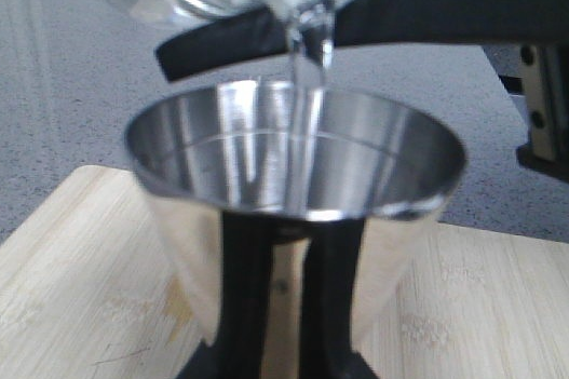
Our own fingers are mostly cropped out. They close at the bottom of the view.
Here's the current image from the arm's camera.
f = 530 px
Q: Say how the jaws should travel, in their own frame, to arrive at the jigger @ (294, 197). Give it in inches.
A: 0.1 in to the right; 1.7 in up; 0.5 in back.
